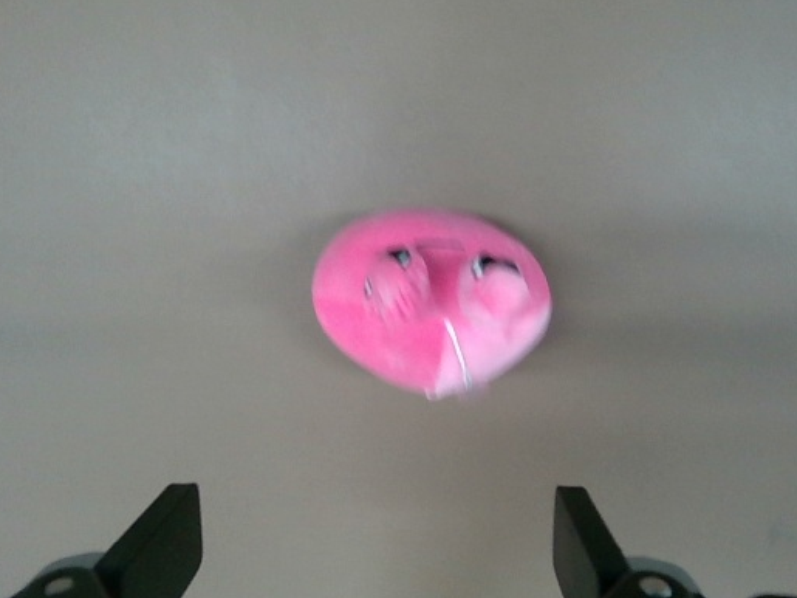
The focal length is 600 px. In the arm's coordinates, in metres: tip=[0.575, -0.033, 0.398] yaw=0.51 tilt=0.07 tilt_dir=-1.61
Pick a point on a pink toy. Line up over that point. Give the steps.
Pink toy: pixel (429, 296)
Going straight down, the gripper lands at: (414, 327)
Error right in the picture ≈ 0.012 m
Error up in the picture ≈ 0.023 m
Picture right, in the arm's axes = (cos(yaw), sin(yaw)) = (cos(0.51), sin(0.51)) = (0.873, 0.488)
Picture up, in the arm's axes = (-sin(yaw), cos(yaw)) = (-0.488, 0.873)
Move = error right × picture right + error up × picture up = 0.012 × (0.873, 0.488) + 0.023 × (-0.488, 0.873) = (-0.001, 0.026) m
New position = tip + move = (0.575, -0.033) + (-0.001, 0.026) = (0.574, -0.007) m
Length of the move = √((-0.001)² + 0.026²) = 0.026 m
Lined up before moving (within 0.02 m)? 0.026 ≥ 0.02, so no
